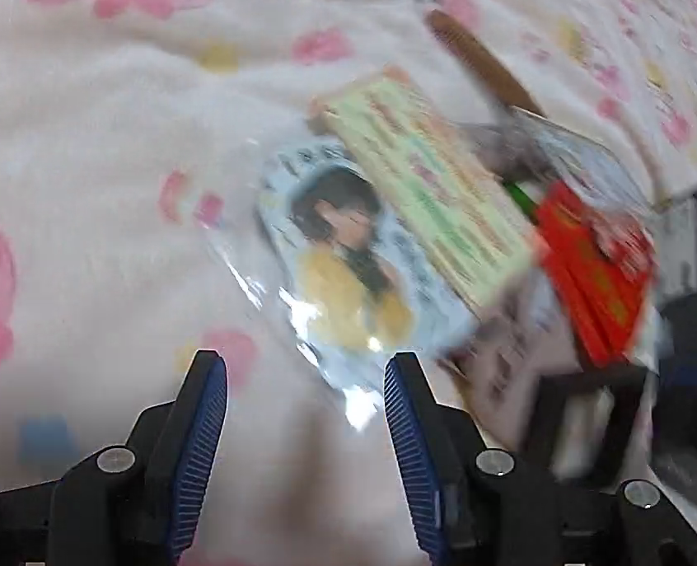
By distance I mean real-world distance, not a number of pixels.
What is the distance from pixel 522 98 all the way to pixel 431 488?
11.17 inches

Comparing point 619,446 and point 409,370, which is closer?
point 409,370

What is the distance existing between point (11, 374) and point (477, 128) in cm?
23.9

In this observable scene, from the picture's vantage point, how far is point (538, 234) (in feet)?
0.708

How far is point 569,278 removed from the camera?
0.221 m

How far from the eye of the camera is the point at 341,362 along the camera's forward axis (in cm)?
17.7

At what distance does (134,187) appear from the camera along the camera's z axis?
15.4 cm

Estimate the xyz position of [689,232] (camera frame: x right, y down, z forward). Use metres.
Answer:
(0.285, -0.035, 0.350)

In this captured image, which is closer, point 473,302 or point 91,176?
point 91,176

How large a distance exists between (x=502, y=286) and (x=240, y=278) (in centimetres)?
10.3

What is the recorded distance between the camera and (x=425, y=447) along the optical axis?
8.9 cm

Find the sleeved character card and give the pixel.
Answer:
(344,260)

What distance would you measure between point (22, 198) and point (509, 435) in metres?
0.196

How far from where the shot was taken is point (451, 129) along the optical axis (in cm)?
21.2

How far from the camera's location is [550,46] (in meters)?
0.344

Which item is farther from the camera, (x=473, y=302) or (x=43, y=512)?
(x=473, y=302)

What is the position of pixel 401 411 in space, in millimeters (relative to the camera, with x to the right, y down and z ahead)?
(12, 28, 107)

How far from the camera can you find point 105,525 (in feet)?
0.203
